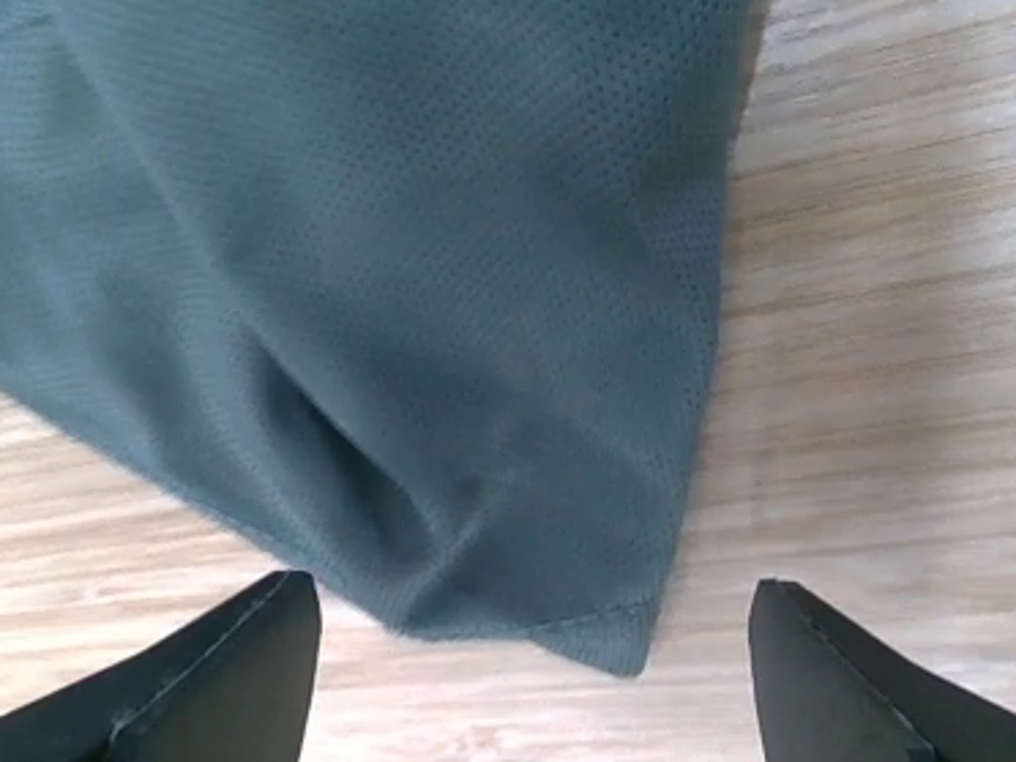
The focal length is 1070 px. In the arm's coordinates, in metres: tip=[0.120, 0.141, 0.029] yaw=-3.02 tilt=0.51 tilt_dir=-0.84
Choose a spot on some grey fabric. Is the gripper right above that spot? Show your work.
Grey fabric: pixel (290, 151)
Spot straight below the gripper: (553, 565)
Offset right in the image: about -0.032 m
Offset up in the image: about 0.059 m
Image right, in the arm's axes = (cos(yaw), sin(yaw)) = (cos(-3.02), sin(-3.02)) = (-0.993, -0.121)
Image up, in the arm's axes = (-sin(yaw), cos(yaw)) = (0.121, -0.993)
Move = offset right * image right + offset up * image up = -0.032 * (-0.993, -0.121) + 0.059 * (0.121, -0.993) = (0.039, -0.055) m
Target = tip + move = (0.120, 0.141) + (0.039, -0.055) = (0.159, 0.086) m
Length of the move = sqrt(0.039^2 + (-0.055)^2) = 0.067 m
Lined up (within 0.02 m)? 0.067 >= 0.02, so no
